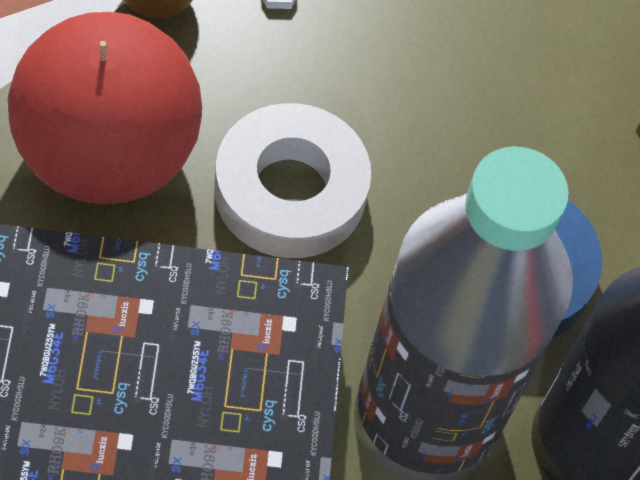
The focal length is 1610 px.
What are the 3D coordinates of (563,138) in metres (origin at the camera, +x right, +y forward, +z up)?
(0.111, 0.735, 0.046)

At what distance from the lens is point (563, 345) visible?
2.249 feet

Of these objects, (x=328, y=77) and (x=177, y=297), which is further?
(x=328, y=77)

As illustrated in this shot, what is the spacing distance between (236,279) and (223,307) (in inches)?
0.54

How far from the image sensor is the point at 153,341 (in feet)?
2.077

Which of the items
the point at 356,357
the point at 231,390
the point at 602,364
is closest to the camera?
the point at 602,364

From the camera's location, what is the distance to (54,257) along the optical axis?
64.6 centimetres

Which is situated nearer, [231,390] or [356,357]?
[231,390]

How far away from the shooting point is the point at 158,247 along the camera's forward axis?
25.70 inches

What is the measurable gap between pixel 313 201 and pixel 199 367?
9.7 centimetres

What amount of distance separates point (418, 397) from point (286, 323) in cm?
8.3

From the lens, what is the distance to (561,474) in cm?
64.5

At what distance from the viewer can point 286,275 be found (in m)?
0.652

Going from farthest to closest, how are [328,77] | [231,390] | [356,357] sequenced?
[328,77]
[356,357]
[231,390]

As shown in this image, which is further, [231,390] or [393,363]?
[231,390]

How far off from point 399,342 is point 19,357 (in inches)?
6.20

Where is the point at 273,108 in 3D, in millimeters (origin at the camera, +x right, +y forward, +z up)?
(-20, 705, 58)

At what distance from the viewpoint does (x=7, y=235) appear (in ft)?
2.129

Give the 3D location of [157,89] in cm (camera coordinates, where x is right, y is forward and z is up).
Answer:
(-6.5, 64.5, 6.0)

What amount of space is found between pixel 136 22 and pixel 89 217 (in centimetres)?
8.9

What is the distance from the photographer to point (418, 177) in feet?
2.355

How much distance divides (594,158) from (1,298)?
10.82 inches

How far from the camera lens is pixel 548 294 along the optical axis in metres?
0.528
